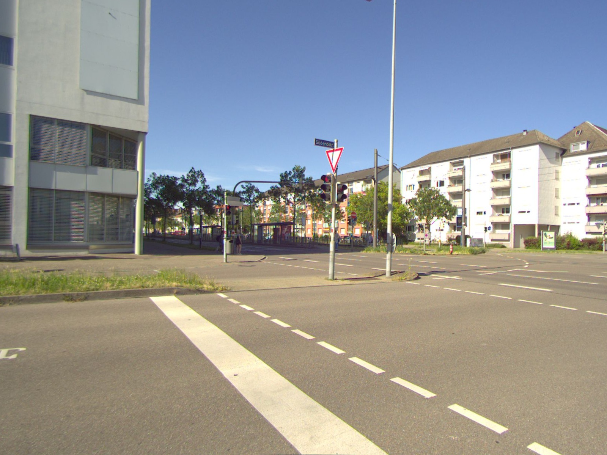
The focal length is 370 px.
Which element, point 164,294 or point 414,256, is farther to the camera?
point 414,256

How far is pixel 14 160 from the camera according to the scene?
18.7 meters

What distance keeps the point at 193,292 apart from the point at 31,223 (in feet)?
52.4

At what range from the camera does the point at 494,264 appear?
17560 millimetres

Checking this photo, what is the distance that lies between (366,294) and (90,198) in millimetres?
18390

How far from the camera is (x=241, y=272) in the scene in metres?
13.2

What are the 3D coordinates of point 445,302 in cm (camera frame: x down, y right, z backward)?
(151, 301, -780)

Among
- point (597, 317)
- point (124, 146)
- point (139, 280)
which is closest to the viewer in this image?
point (597, 317)

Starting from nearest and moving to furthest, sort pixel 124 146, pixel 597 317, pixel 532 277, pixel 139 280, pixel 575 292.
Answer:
pixel 597 317 → pixel 139 280 → pixel 575 292 → pixel 532 277 → pixel 124 146

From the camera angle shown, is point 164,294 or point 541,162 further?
point 541,162

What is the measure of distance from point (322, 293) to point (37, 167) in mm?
18061

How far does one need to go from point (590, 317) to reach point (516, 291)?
2.93 metres

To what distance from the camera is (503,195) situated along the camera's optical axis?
186 ft

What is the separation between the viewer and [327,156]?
11.9 m

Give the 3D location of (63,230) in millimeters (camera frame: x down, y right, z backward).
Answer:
(140, -12620, -20024)

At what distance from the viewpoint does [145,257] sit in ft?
60.9

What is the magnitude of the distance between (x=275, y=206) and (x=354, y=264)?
55.9m

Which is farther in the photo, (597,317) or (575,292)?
(575,292)

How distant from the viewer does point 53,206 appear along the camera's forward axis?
19.8 metres

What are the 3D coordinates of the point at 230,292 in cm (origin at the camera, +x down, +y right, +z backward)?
(141, -164, -848)

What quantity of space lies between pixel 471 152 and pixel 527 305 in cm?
6128

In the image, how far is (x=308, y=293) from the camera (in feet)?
28.2

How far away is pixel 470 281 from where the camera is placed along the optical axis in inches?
439
